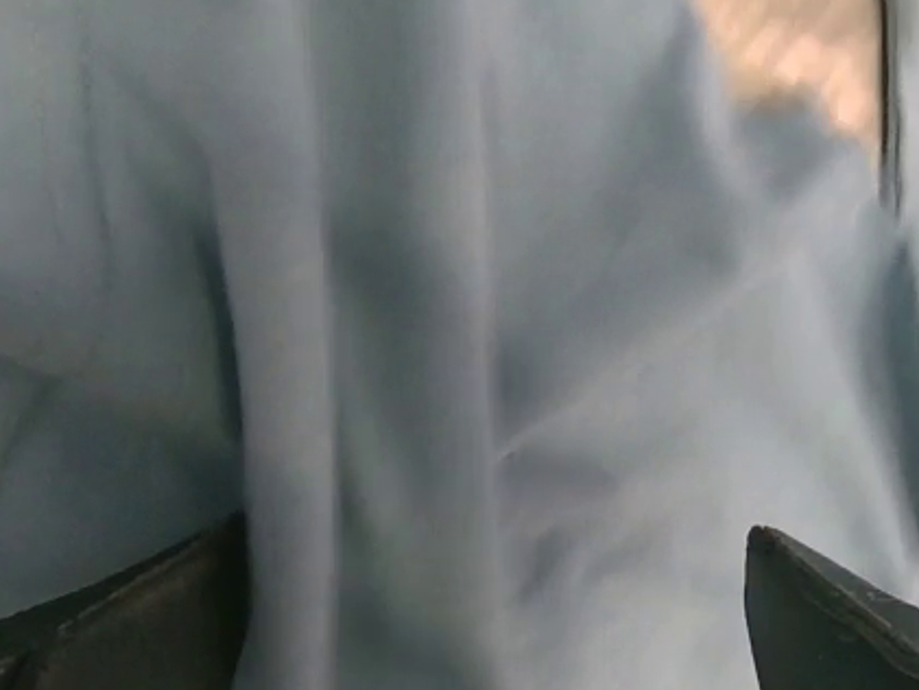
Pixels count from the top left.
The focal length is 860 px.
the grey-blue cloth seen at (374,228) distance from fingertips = 58 millimeters
